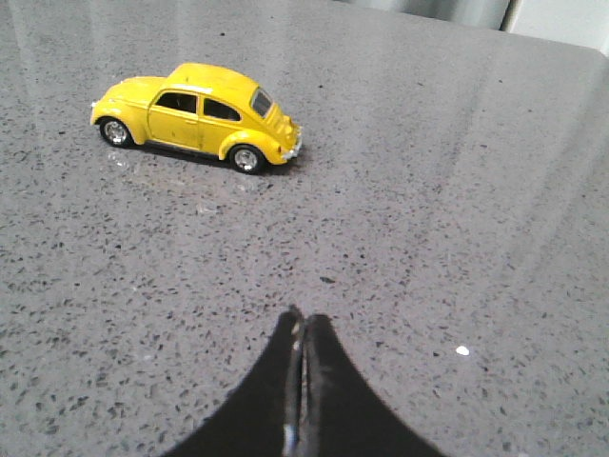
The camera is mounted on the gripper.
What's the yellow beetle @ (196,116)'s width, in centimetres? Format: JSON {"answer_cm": 4.6}
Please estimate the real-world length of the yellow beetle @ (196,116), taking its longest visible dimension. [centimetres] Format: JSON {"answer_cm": 10.5}
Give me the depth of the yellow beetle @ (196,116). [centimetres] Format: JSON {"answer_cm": 23.2}
